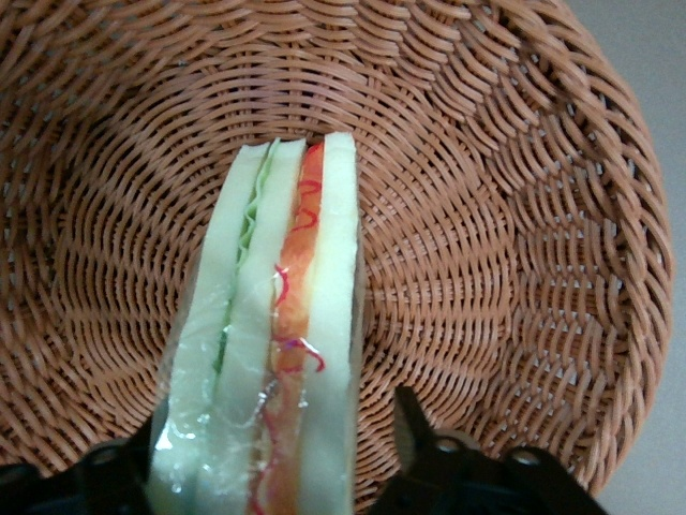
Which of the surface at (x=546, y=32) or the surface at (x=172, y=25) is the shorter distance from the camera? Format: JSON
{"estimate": "surface at (x=546, y=32)"}
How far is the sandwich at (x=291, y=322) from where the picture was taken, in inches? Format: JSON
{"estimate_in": 4.5}
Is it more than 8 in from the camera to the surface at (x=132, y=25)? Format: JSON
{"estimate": false}
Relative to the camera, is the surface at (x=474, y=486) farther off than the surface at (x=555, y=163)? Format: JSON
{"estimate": false}
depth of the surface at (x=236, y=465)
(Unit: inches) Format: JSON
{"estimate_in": 3.9}
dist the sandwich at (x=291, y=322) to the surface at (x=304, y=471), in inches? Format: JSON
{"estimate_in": 1.5}
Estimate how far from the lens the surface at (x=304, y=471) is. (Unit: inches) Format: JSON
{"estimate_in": 3.9}
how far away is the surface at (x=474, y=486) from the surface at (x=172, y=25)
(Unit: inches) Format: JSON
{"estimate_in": 7.0}
